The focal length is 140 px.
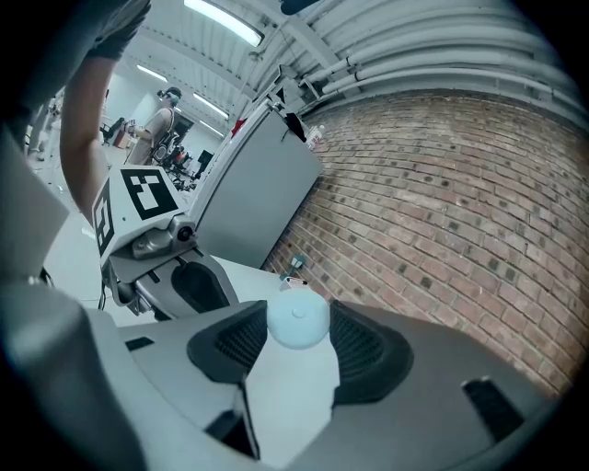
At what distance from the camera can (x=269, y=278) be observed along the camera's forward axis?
0.708 meters

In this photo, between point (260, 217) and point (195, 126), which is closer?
point (260, 217)

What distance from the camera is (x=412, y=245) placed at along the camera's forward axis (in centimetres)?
44.6

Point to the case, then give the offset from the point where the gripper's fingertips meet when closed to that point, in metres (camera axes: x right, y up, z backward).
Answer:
[297,322], offset (0.006, -0.023, -0.001)

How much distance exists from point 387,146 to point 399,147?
0.256 feet

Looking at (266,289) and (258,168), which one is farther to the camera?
(258,168)

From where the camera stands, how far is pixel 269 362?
0.276 metres

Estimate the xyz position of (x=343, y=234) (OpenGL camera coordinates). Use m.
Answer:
(0.230, 0.001, -0.688)

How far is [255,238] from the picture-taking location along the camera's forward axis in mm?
855

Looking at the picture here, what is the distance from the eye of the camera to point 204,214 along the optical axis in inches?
24.90

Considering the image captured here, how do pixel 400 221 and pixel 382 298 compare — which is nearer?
pixel 382 298

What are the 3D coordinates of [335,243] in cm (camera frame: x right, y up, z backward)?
(19.1, -4.6, -70.3)

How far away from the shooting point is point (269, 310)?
110 mm

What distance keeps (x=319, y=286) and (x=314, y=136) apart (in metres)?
0.909

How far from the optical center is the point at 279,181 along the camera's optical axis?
77.8cm

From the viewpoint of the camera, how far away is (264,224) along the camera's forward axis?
84.6cm

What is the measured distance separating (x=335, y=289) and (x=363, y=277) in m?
0.144

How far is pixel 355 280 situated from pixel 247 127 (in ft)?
2.894
